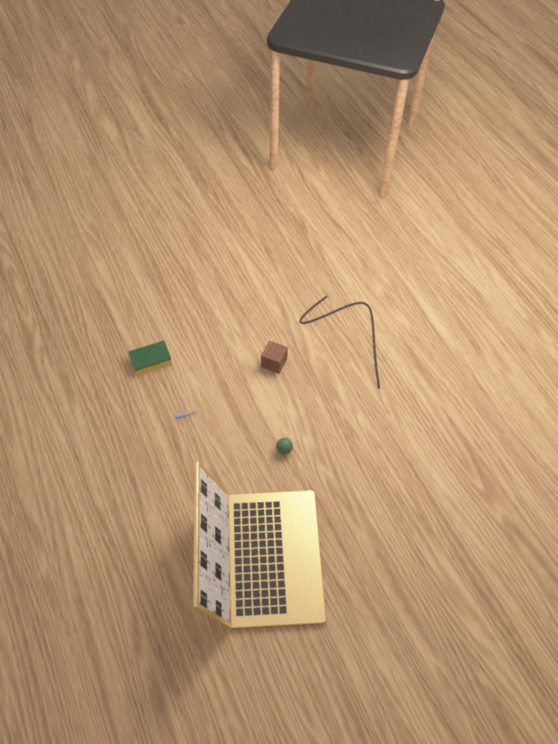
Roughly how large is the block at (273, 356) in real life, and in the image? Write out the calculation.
Actual size ≈ 7.5 cm
Endpoints: (269, 370), (278, 344)
Apparent size = sqrt((278 - 269)^2 + (370 - 344)^2) = 28 px
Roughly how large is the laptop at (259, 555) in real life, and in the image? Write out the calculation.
Actual size ≈ 31.0 cm
Endpoints: (259, 492), (259, 627)
Apparent size = 627 - 492 = 135 px
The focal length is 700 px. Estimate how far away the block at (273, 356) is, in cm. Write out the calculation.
Distance = focal length * actual size / apparent size = 700 * 7.5 / 28 = 187.5 cm
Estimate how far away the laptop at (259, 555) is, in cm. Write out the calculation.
Distance = focal length * actual size / apparent size = 700 * 31.0 / 135 = 160.7 cm
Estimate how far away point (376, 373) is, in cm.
188.2
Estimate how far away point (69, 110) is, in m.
2.498
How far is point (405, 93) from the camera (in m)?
1.944
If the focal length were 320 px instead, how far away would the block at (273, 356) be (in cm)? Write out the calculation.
Distance = focal length * actual size / apparent size = 320 * 7.5 / 28 = 85.7 cm
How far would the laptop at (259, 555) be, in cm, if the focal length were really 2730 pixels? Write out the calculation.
Distance = focal length * actual size / apparent size = 2730 * 31.0 / 135 = 626.9 cm
